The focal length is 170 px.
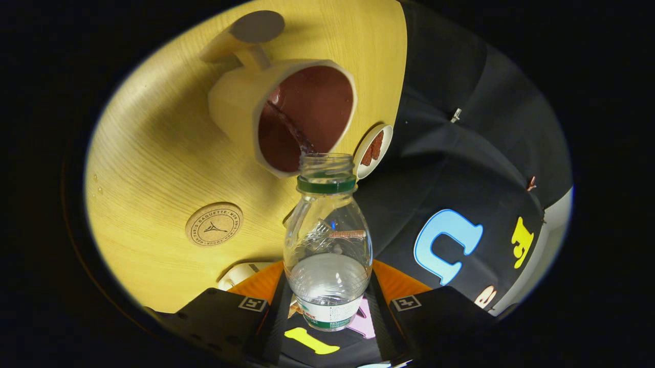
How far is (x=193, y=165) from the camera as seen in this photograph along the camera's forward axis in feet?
0.414

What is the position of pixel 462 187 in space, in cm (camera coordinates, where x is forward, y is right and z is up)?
(58.1, 58.2, 1.8)

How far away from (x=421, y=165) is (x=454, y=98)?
0.477 metres

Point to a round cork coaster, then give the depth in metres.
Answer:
(214, 224), 0.199 metres

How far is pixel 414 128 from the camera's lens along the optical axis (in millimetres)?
749

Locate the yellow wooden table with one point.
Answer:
(154,153)

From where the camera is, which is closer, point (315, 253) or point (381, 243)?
point (315, 253)

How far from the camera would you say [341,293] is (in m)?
0.089

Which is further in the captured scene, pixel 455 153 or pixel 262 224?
pixel 455 153

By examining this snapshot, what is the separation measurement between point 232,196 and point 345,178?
186 mm

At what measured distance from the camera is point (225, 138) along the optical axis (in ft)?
0.469

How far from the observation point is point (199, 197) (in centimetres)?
15.5

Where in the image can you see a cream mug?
(233, 105)

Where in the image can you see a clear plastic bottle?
[327,240]

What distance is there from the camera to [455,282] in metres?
0.421

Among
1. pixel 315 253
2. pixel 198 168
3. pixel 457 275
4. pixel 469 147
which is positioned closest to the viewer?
pixel 315 253

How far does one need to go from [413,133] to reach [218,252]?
93.6 cm

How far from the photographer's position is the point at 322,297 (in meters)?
0.089

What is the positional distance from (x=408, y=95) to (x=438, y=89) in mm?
194

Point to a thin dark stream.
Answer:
(291, 130)

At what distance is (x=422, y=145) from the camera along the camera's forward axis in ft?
2.342

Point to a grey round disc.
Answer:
(259, 26)

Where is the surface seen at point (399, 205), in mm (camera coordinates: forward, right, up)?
(602, 260, -63)
